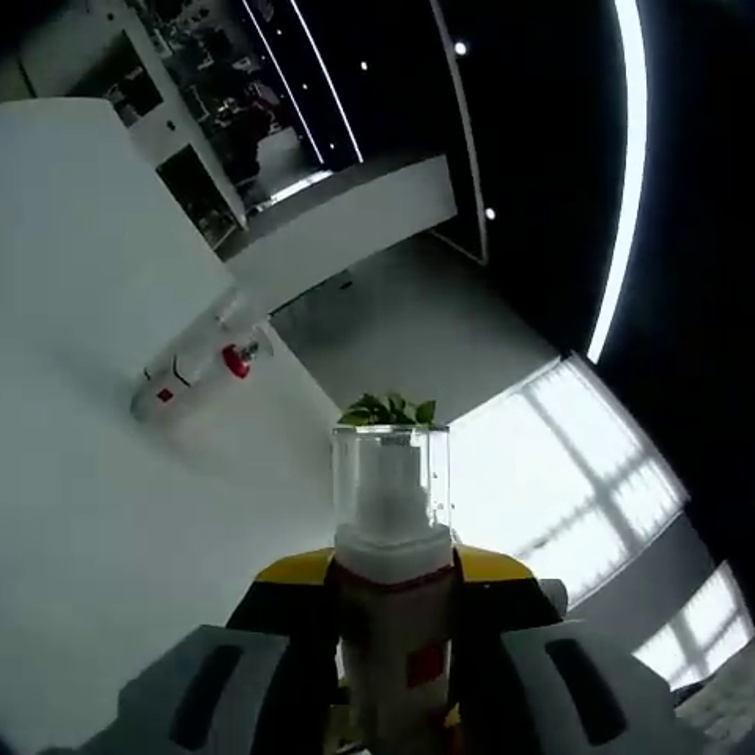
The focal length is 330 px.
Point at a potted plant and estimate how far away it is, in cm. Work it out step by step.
Location: (387, 412)
Opposite edges: (348, 407), (435, 411)
Size in pixels = √((435 - 348)² + (411 - 407)²) = 87 px
Physical size ≈ 30.8 cm
Depth = focal length · physical size / size in pixels = 330 · 30.8 / 87 = 116.8 cm
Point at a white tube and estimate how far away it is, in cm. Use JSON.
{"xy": [173, 378], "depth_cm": 28.5}
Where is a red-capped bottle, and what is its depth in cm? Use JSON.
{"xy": [236, 360], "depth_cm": 34.1}
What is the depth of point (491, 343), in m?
2.920
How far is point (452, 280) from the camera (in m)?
3.388
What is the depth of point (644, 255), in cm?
156.9
